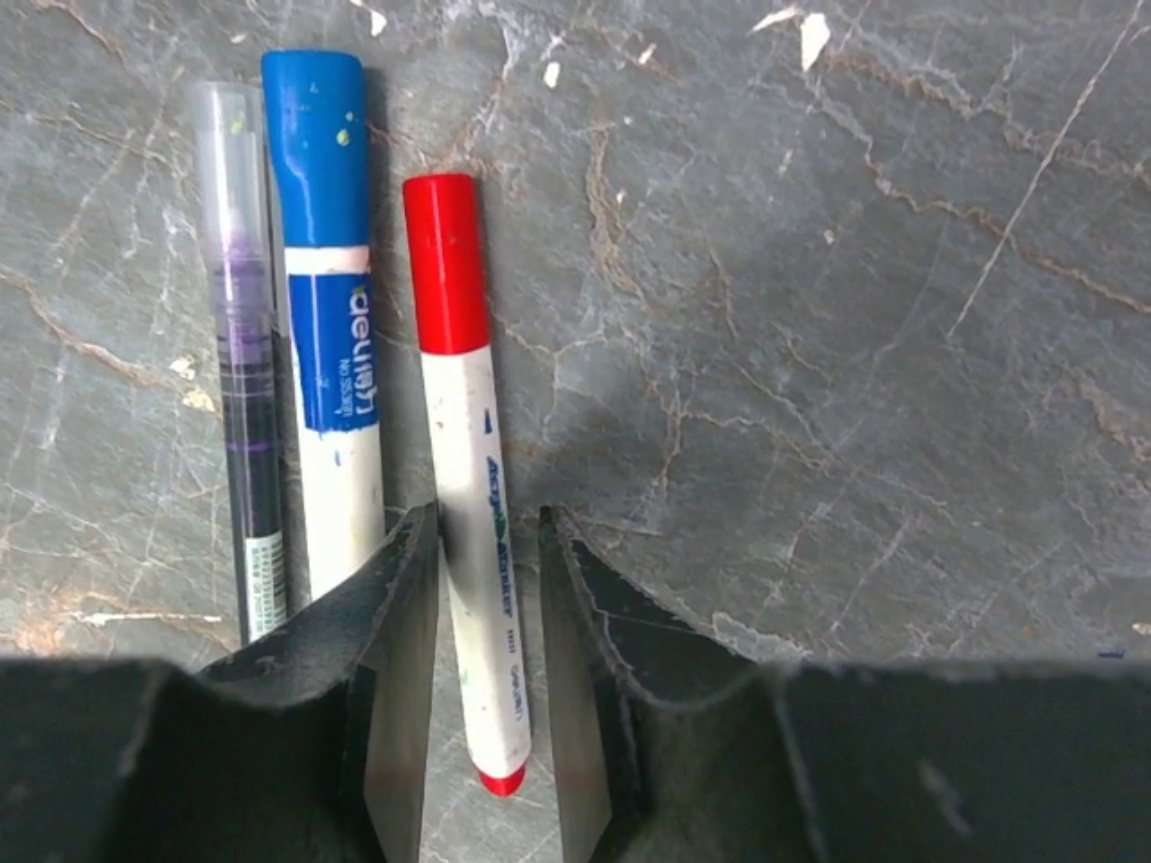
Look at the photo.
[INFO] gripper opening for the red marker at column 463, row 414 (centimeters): 1.3
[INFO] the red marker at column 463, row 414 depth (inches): 5.5
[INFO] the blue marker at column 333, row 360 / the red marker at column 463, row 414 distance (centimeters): 2.5
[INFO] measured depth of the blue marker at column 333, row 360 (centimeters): 13.6
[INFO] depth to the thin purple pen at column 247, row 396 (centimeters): 14.6
